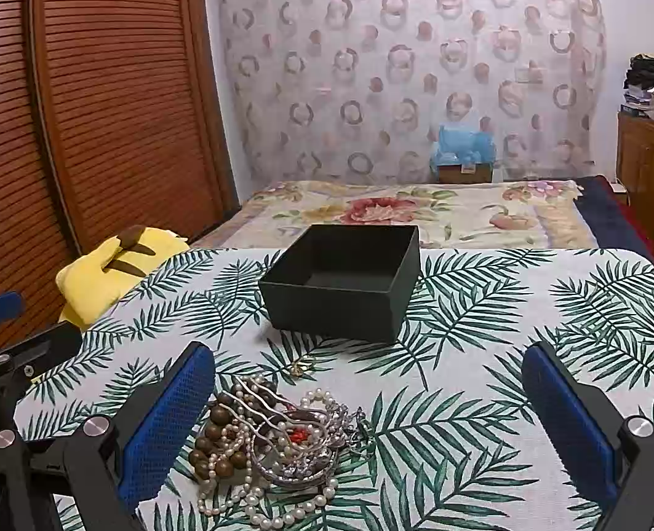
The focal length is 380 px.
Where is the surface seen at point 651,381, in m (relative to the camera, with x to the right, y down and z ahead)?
(0.252, 0.099, 0.208)

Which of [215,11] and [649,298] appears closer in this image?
[649,298]

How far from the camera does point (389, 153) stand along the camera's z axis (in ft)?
7.09

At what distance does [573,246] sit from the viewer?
0.91m

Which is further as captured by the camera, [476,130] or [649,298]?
[476,130]

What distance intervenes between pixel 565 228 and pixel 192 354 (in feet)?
3.90

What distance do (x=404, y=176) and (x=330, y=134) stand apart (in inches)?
20.30

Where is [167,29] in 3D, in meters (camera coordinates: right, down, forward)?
(-0.608, -0.835, 1.098)

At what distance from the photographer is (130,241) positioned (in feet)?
2.59

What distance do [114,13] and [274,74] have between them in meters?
1.36

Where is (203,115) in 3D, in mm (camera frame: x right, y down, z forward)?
(-506, -587, 1384)

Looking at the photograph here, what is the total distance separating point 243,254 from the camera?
540 millimetres

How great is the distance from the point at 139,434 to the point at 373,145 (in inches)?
88.33

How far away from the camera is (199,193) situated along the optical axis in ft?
4.57

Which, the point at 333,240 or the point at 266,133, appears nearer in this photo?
the point at 333,240

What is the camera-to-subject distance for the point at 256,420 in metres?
0.26

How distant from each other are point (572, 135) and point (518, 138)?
0.34m

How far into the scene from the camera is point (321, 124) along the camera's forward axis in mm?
2187

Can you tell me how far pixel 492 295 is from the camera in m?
0.36

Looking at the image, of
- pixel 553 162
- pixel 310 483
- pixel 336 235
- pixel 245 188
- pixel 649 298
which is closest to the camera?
pixel 310 483

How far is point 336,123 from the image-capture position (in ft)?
7.09

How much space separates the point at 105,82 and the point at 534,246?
4.401ft

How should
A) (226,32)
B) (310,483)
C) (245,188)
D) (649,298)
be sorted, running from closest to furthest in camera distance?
(310,483) → (649,298) → (226,32) → (245,188)
